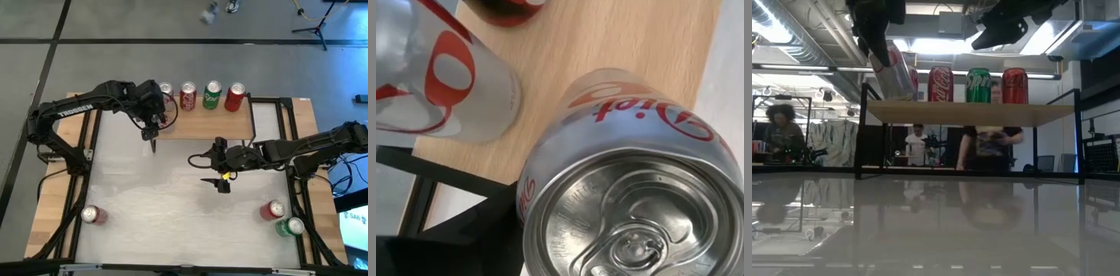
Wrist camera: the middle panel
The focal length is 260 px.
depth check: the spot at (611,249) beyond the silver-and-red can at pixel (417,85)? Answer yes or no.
No.

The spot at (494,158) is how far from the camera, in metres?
0.195 m.

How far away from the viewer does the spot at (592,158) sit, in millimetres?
67 mm.

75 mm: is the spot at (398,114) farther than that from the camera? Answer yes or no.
Yes.

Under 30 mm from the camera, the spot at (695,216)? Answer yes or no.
No.

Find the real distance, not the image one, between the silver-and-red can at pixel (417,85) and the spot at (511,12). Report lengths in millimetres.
99 mm.

